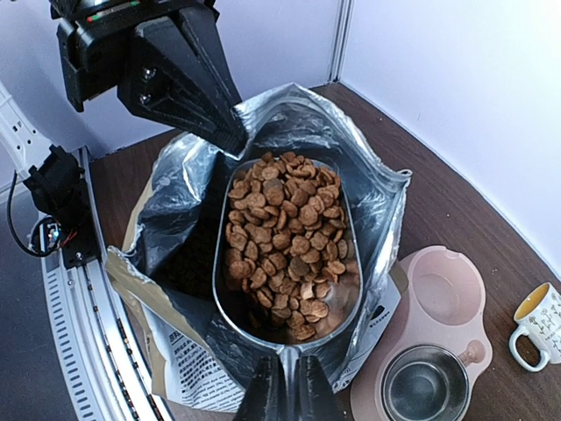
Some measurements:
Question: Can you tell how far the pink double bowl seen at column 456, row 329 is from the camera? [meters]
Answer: 0.330 metres

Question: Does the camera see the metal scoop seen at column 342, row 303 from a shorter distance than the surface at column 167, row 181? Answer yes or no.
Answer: Yes

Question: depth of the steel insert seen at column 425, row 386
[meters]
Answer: 0.313 metres

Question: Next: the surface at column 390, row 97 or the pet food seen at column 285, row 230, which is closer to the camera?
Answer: The pet food seen at column 285, row 230

